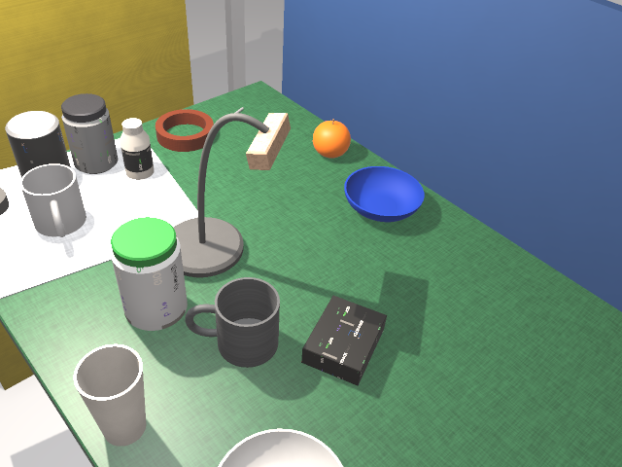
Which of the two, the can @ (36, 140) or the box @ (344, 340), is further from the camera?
The can
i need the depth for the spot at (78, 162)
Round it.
38 in
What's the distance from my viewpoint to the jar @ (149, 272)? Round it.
27 in
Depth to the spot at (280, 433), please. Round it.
25 in
